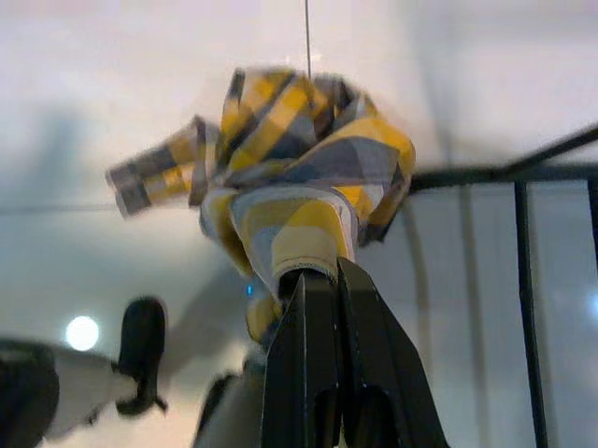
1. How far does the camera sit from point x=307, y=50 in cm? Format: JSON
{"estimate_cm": 67.1}
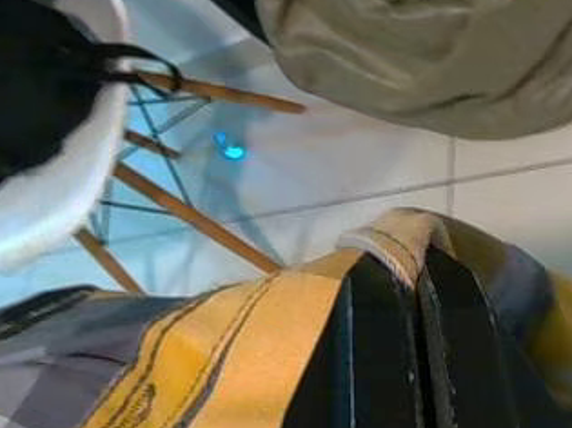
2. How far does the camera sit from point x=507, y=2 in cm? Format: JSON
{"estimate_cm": 79.9}
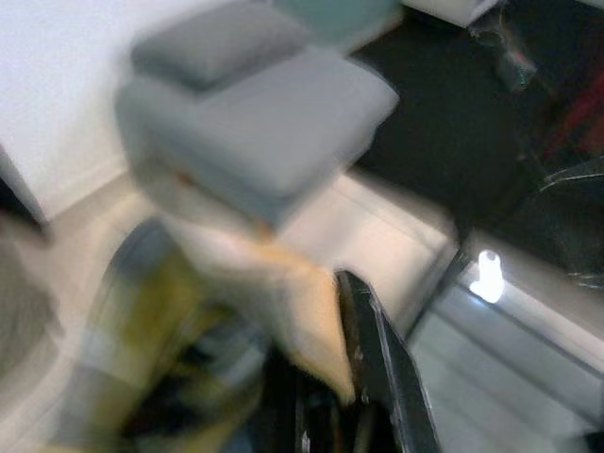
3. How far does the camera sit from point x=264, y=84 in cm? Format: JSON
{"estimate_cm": 93.4}
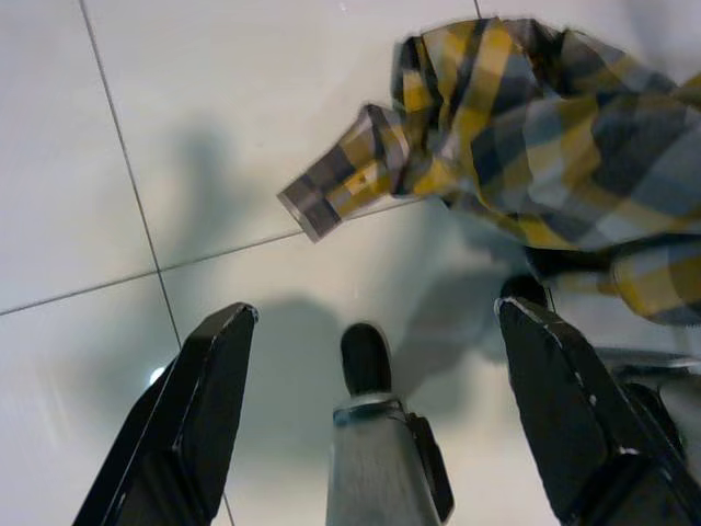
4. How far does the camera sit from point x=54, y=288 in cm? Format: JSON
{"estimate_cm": 66.4}
